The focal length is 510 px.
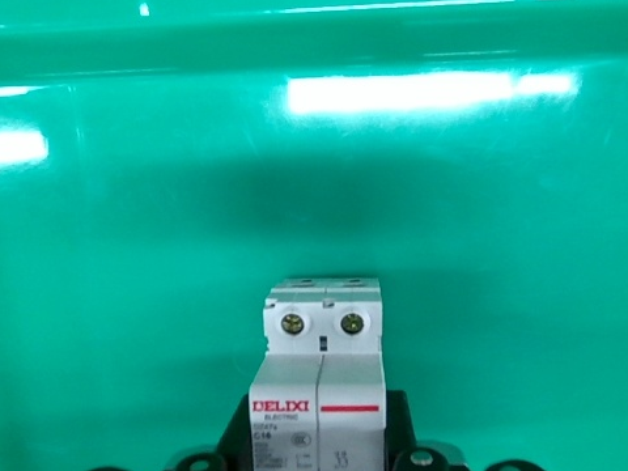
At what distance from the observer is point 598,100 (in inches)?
6.63

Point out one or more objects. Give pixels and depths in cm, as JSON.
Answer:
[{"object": "circuit breaker", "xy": [321, 403], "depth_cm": 13.1}, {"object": "tray wall", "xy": [353, 24], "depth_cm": 15.6}]

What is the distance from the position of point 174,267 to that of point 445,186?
10.6 cm

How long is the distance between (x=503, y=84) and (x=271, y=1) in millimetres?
83

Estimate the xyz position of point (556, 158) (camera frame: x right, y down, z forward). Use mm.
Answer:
(87, -27, 173)

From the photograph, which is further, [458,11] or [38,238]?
[38,238]

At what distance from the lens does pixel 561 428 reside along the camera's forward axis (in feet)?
0.626

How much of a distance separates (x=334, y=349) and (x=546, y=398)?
0.321 feet

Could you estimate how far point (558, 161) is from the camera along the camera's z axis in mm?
174

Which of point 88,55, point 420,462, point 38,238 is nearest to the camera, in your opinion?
point 420,462

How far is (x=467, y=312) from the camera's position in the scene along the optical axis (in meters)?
0.187

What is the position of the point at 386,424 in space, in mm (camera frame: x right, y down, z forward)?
(20, 51, 135)

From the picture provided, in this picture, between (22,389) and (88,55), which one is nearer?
(88,55)

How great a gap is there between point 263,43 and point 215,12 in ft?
0.061

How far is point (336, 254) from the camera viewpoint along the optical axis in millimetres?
189

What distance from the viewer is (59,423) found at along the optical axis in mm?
215

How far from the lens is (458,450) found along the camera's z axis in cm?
19.1

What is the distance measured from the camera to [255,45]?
0.167 metres
